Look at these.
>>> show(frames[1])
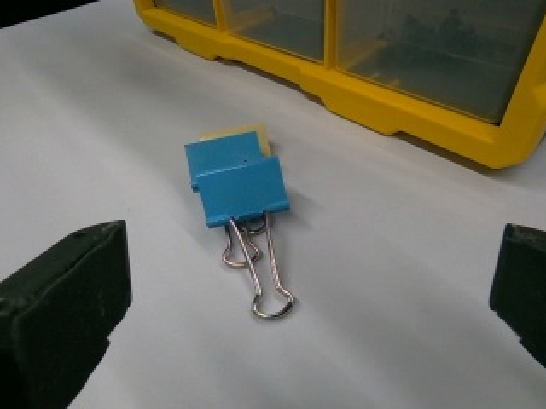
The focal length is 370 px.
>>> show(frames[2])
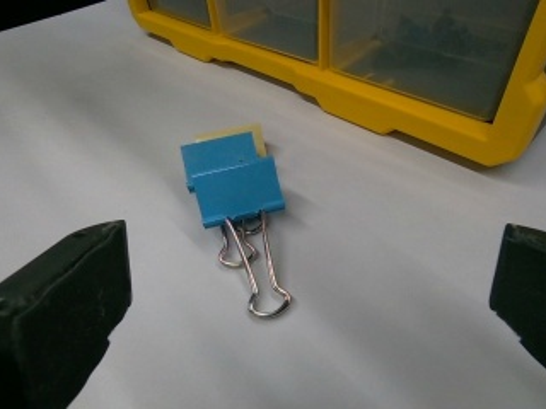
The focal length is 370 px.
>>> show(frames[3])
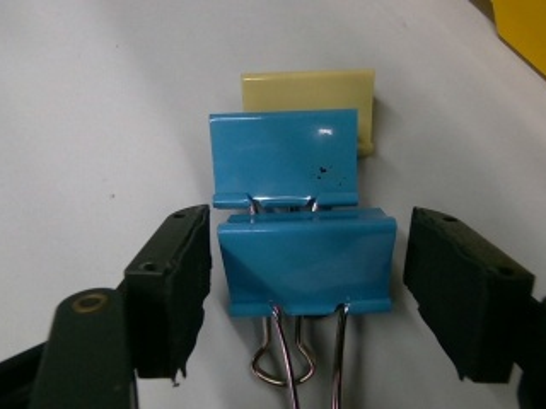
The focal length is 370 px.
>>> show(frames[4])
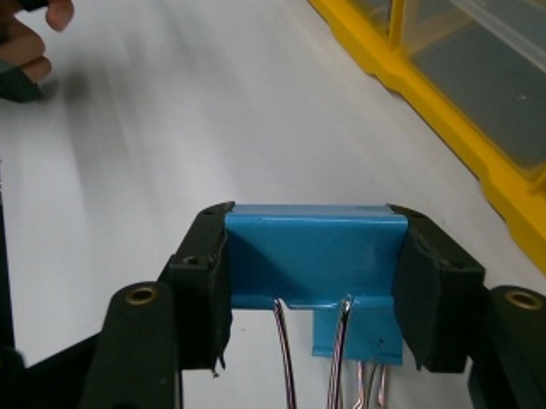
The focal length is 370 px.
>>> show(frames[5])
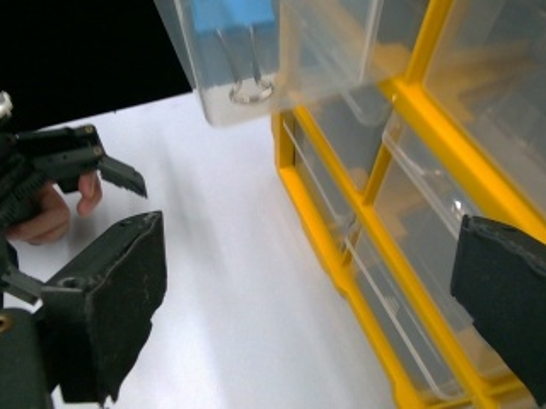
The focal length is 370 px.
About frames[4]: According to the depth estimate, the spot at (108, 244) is 9.8 inches from the camera.
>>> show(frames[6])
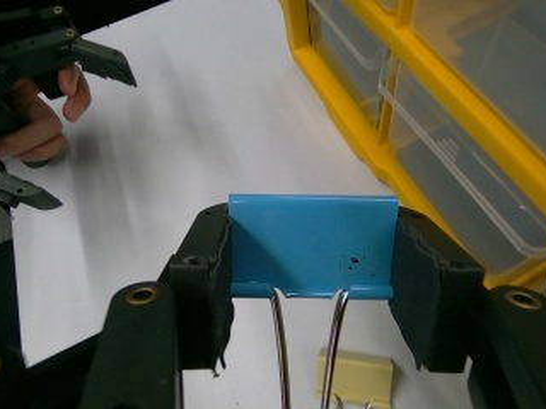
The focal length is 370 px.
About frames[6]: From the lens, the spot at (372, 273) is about 3.4 inches away.
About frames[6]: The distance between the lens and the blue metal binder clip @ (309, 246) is 3.2 inches.
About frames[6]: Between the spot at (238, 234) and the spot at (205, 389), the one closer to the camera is the spot at (238, 234).
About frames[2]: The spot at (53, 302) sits 2.5 inches from the camera.
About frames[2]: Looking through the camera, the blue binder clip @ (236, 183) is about 7.2 inches away.
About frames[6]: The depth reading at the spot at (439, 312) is 2.6 inches.
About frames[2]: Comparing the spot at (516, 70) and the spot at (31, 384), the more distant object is the spot at (516, 70).
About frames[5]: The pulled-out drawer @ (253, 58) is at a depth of 5.2 inches.
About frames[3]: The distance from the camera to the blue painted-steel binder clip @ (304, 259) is 3.5 inches.
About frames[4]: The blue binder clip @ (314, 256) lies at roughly 3.1 inches from the camera.
